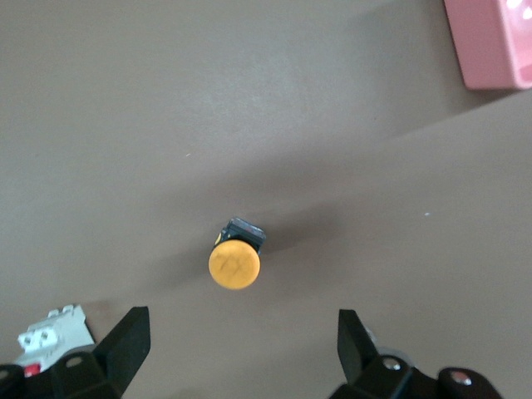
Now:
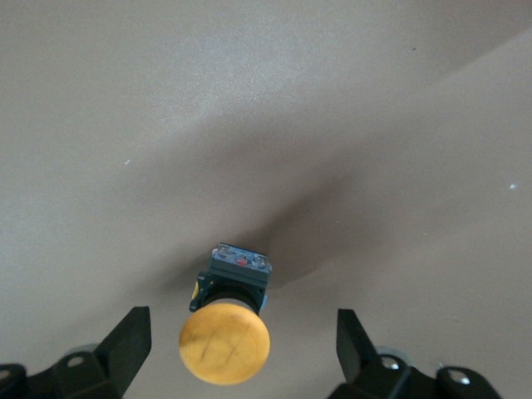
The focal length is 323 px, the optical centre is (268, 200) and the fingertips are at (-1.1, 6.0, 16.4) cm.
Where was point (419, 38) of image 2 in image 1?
[379, 113]
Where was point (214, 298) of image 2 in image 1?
[232, 240]
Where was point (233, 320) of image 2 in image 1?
[242, 250]
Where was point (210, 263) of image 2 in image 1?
[229, 225]
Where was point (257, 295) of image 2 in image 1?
[255, 247]
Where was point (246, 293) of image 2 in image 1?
[249, 243]
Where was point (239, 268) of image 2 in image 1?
[246, 232]
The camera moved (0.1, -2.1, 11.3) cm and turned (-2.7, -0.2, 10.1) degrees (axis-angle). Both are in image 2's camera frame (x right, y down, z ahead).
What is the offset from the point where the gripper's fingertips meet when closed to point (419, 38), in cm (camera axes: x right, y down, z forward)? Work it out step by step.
In image 1: (379, 113)
Lens distortion: small
Corrected for the turn = (379, 113) rotated by (2.7, 0.2, -10.1) degrees = (363, 78)
Parallax in x = 363 − 419 = -56 px
Pixels from centre = 363 − 268 = 95 px
Depth = (focal length × move right − pixels from centre × move ahead) / parallax = (323 × 0.1 − 95 × 11.3) / (-56) = (32.3 − 1073.5) / (-56) = -1041.2 / (-56) = 18.6 cm
Right of the camera ≈ 8.8 cm
Down from the camera ≈ -9.5 cm
From the fingertips = (right, down, depth) − fingertips = (8.8, -9.5, 18.6) − (-1.1, 6.0, 16.4) = (9.9, -15.5, 2.2) cm
Between the fingers? no
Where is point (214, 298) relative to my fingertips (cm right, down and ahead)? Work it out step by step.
In image 1: (232, 240)
Lens distortion: small
Corrected for the turn = (232, 240) rotated by (2.7, 0.2, -10.1) degrees = (240, 230)
Parallax in y = 230 − 298 = -68 px
Pixels from centre = 230 − 200 = 30 px
Depth = (focal length × move down − pixels from centre × move ahead) / parallax = (323 × (-2.1) − 30 × 11.3) / (-68) = (-678.3 − 339) / (-68) = -1017.3 / (-68) = 15.0 cm
Right of the camera = (x − centre x) × depth / focal length = (214 − 268) × 15.0 / 323 = -2.5 cm
Down from the camera = (y − centre y) × depth / focal length = (298 − 200) × 15.0 / 323 = 4.6 cm
From the fingertips = (right, down, depth) − fingertips = (-2.5, 4.6, 15.0) − (-1.1, 6.0, 16.4) = (-1.4, -1.4, -1.4) cm
Between the fingers? maybe
